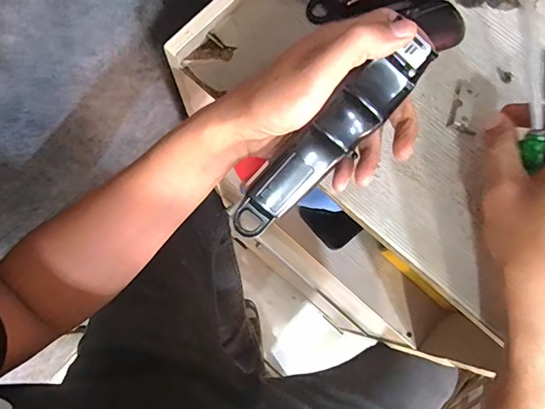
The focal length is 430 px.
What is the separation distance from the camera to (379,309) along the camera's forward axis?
578 mm

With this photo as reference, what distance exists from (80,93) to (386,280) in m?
0.44

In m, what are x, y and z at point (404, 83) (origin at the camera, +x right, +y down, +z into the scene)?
(0.083, -0.077, 0.274)

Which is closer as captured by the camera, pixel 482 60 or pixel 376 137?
pixel 376 137

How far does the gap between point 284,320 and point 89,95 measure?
0.85 metres

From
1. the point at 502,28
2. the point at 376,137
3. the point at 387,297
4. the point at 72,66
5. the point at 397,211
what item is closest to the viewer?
the point at 376,137

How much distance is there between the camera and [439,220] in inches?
13.13

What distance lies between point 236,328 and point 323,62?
0.66 metres

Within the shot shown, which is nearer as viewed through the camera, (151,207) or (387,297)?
(151,207)

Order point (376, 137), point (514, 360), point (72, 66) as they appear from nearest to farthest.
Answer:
point (514, 360), point (376, 137), point (72, 66)

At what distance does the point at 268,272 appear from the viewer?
117.8cm

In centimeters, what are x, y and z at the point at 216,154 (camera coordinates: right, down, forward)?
(-4.1, -3.6, 31.8)

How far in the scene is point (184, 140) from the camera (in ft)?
1.01

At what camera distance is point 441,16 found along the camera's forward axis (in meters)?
0.37

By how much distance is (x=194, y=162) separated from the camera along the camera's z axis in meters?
0.32

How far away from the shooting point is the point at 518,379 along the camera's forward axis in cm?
25.3

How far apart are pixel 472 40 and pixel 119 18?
0.33 m

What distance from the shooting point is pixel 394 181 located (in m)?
0.34

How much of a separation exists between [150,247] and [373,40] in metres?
0.24

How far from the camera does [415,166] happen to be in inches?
13.40

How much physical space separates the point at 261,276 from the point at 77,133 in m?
0.75

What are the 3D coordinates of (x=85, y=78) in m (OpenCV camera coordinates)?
(-0.193, -0.130, 0.443)

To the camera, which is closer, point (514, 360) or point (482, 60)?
point (514, 360)
